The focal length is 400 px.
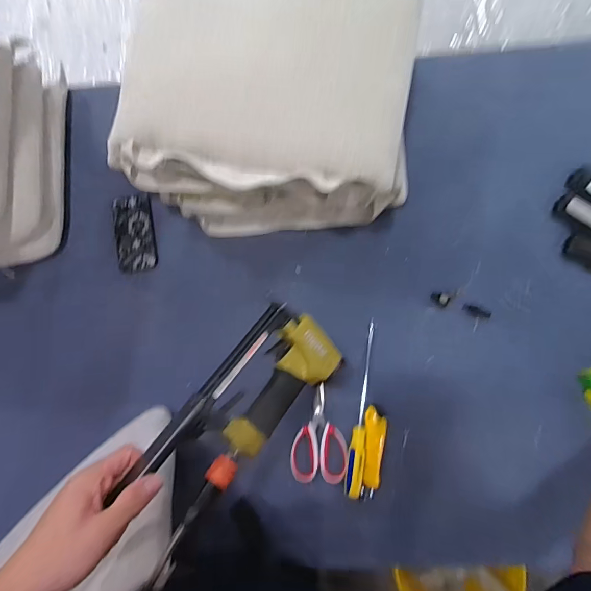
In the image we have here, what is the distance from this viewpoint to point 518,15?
1029mm

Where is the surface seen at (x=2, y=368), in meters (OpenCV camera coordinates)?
(-0.601, 0.150, 0.811)

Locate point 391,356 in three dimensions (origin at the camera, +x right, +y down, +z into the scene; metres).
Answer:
(0.179, 0.115, 0.741)

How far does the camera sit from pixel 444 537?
2.205 ft

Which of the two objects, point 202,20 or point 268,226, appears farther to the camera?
point 268,226

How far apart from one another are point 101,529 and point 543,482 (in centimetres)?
69.6

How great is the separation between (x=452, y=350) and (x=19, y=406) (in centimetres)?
85.7

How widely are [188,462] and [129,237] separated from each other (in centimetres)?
46.5

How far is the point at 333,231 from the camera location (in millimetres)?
798

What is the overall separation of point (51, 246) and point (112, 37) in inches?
26.55

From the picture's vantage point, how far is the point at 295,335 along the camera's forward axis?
0.48 m

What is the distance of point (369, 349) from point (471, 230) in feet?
1.00

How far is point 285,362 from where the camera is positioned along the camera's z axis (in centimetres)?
47.6

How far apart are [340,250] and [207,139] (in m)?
0.33

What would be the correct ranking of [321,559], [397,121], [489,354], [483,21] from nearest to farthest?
[397,121] < [321,559] < [489,354] < [483,21]

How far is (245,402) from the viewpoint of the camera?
1.479 feet

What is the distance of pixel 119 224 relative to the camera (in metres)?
0.82

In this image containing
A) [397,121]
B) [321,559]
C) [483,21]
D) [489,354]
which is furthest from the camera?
[483,21]

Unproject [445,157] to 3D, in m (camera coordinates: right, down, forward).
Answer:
(0.297, -0.271, 0.780)

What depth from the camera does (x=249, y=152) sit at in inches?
23.93

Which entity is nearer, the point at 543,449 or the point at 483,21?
the point at 543,449

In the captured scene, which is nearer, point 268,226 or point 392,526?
point 392,526

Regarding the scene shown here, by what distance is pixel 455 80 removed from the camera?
813 millimetres
